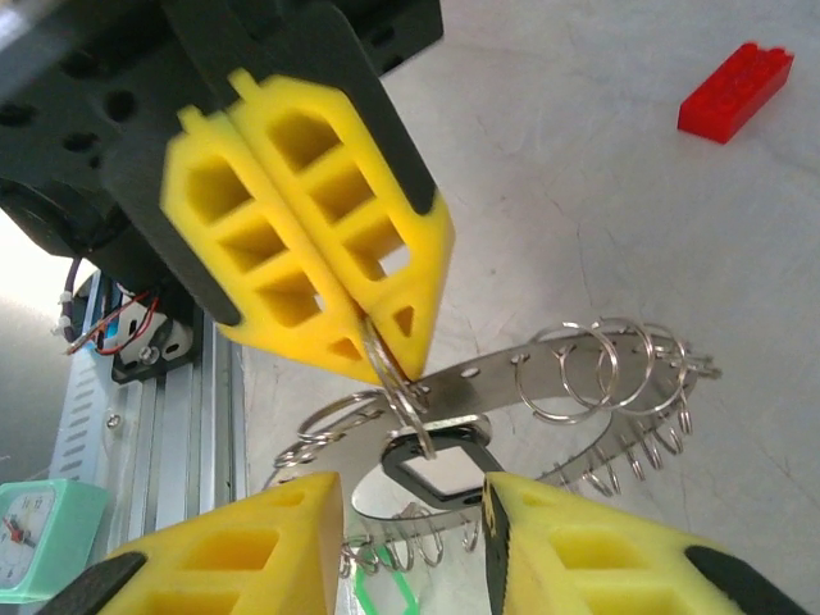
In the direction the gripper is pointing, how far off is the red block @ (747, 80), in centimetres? About 26.1cm along the axis.
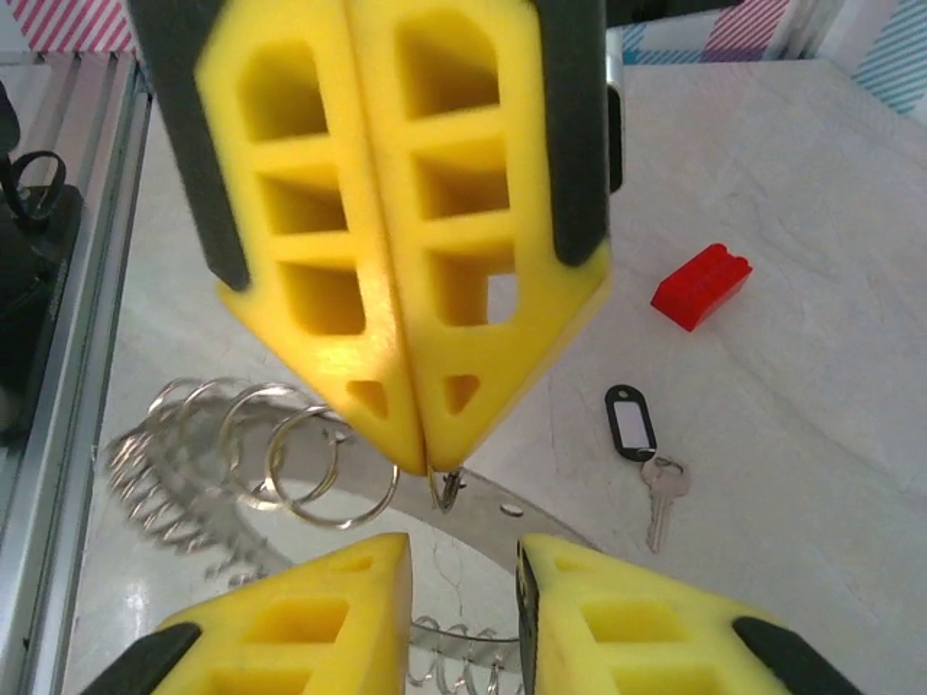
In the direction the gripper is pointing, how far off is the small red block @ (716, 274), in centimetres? About 27.6cm along the axis.
